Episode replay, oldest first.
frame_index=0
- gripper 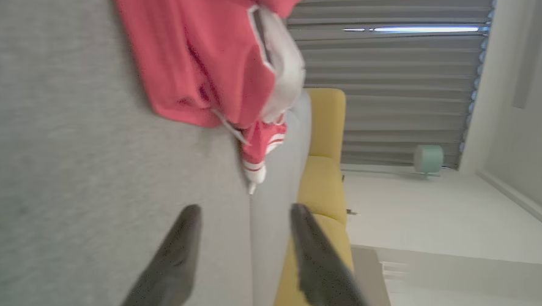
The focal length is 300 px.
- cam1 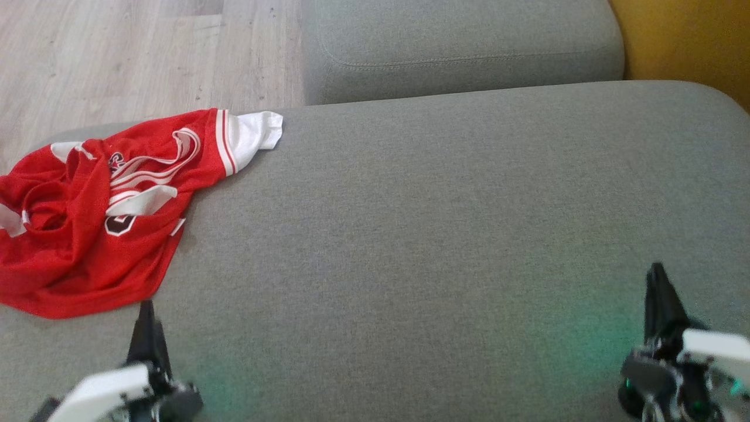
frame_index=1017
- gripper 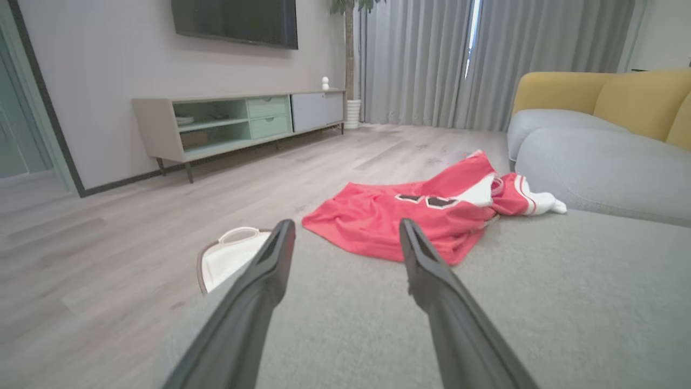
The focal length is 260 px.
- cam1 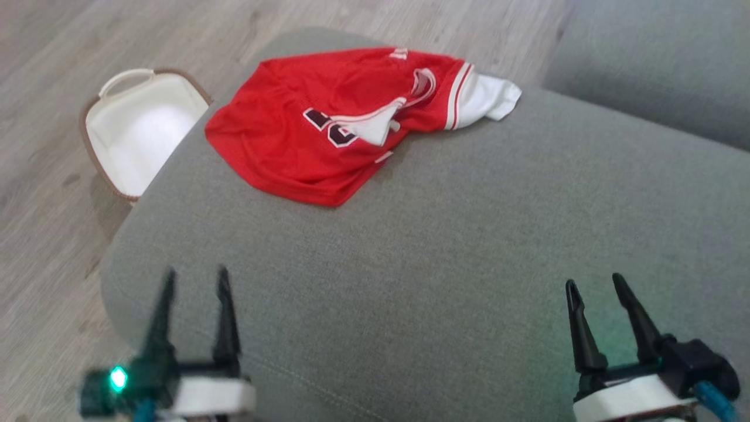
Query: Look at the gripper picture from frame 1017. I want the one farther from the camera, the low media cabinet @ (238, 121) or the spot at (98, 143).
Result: the low media cabinet @ (238, 121)
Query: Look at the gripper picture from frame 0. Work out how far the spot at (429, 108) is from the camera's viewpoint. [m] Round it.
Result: ~3.5 m
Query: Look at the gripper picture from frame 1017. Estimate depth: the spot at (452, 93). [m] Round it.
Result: ~3.4 m
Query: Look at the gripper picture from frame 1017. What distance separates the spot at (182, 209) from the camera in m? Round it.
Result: ~1.3 m
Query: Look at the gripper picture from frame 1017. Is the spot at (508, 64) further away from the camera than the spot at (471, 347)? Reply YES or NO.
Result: YES
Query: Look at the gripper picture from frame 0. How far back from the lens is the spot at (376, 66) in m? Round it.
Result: ~3.5 m
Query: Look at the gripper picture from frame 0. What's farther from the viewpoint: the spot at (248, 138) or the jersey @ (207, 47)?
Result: the spot at (248, 138)
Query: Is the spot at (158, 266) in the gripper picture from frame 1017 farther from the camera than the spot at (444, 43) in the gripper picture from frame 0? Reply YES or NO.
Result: NO
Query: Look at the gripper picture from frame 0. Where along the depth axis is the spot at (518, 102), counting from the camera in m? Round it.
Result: ~3.1 m
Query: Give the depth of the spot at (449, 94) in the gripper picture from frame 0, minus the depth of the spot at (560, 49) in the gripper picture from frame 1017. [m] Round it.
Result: 0.8 m
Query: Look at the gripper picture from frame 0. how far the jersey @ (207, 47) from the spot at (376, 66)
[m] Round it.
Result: ~3.6 m
